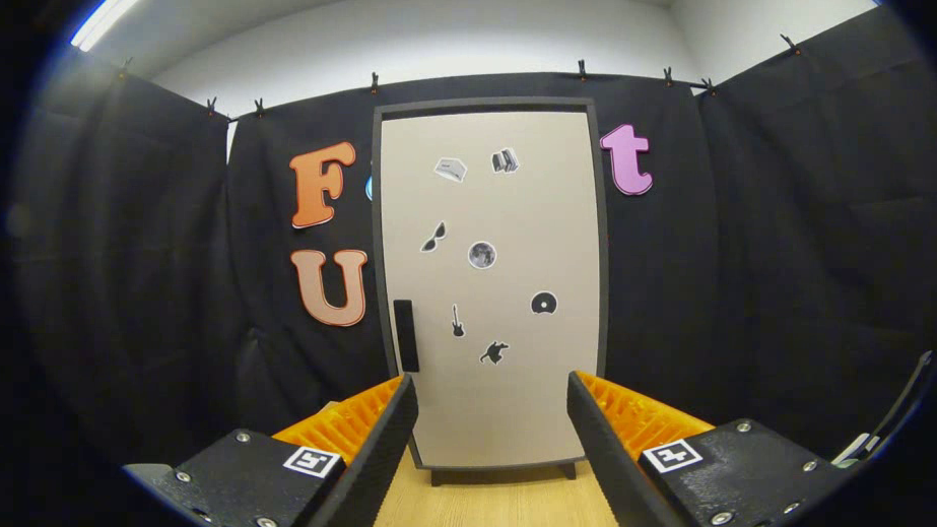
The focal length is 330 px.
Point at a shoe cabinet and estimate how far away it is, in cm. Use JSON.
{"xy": [492, 288], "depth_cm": 52.1}
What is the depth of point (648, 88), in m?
1.099
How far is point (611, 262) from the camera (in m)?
1.081
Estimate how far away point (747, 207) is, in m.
0.954
